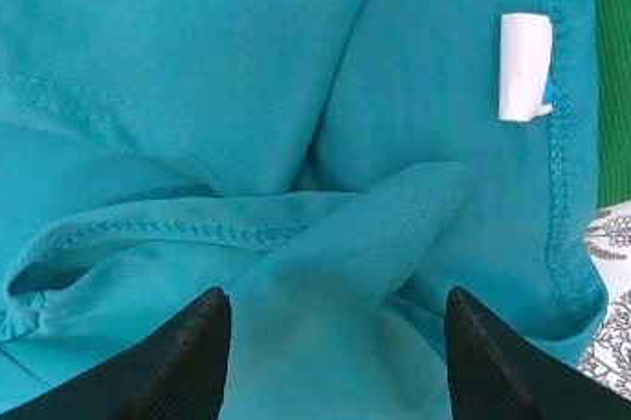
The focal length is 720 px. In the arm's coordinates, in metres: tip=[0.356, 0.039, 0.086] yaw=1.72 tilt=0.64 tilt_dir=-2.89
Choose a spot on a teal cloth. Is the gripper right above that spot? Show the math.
Teal cloth: at (123, 39)
Spot straight below the gripper: (347, 256)
Offset right in the picture ≈ -0.062 m
Offset up in the picture ≈ 0.053 m
Picture right, in the arm's axes = (cos(yaw), sin(yaw)) = (cos(1.72), sin(1.72)) = (-0.149, 0.989)
Picture up, in the arm's axes = (-sin(yaw), cos(yaw)) = (-0.989, -0.149)
Move = offset right × picture right + offset up × picture up = -0.062 × (-0.149, 0.989) + 0.053 × (-0.989, -0.149) = (-0.043, -0.069) m
New position = tip + move = (0.356, 0.039) + (-0.043, -0.069) = (0.313, -0.030) m
Length of the move = √((-0.043)² + (-0.069)²) = 0.081 m
Lined up (within 0.02 m)? 0.081 ≥ 0.02, so no
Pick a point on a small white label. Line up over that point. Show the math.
Small white label: at (527, 33)
Spot straight below the gripper: (347, 256)
Offset right in the picture ≈ 0.043 m
Offset up in the picture ≈ 0.054 m
Picture right, in the arm's axes = (cos(yaw), sin(yaw)) = (cos(1.72), sin(1.72)) = (-0.149, 0.989)
Picture up, in the arm's axes = (-sin(yaw), cos(yaw)) = (-0.989, -0.149)
Move = offset right × picture right + offset up × picture up = 0.043 × (-0.149, 0.989) + 0.054 × (-0.989, -0.149) = (-0.060, 0.034) m
New position = tip + move = (0.356, 0.039) + (-0.060, 0.034) = (0.296, 0.073) m
Length of the move = √((-0.060)² + 0.034²) = 0.069 m
Lined up already (within 0.02 m)? 0.069 ≥ 0.02, so no
